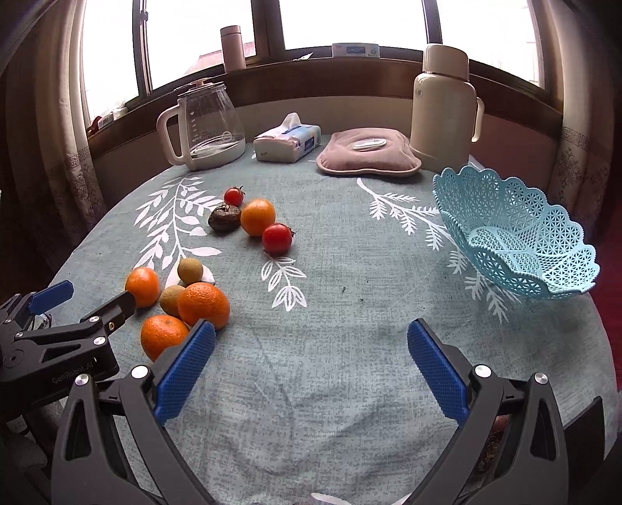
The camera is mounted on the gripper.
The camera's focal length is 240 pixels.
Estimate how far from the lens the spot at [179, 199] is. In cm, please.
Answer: Roughly 35.8 cm from the viewpoint.
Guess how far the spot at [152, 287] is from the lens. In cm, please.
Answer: Depth: 18.6 cm.
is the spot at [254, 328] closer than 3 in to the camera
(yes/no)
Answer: No.
